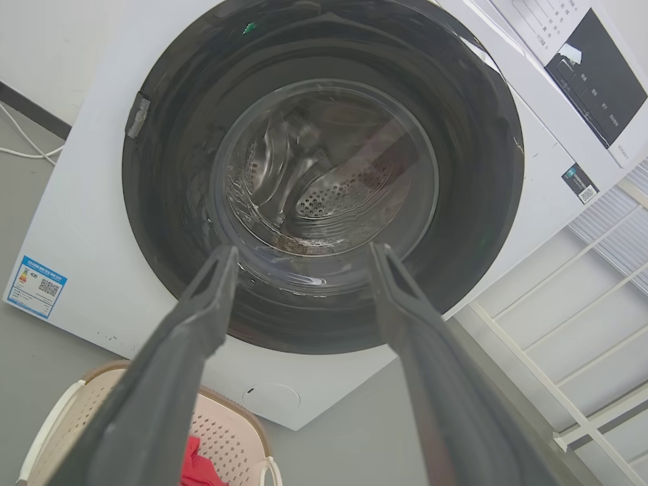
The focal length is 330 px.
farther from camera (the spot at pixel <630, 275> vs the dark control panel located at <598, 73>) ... The spot at pixel <630, 275>
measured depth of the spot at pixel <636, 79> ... 41.4 cm
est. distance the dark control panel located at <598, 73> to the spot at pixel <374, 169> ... 29.3 cm
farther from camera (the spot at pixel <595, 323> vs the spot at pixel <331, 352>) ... The spot at pixel <595, 323>
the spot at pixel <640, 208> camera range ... 163.0 cm
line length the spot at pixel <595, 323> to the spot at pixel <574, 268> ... 28.4 cm
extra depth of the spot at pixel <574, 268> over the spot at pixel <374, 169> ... 129.8 cm
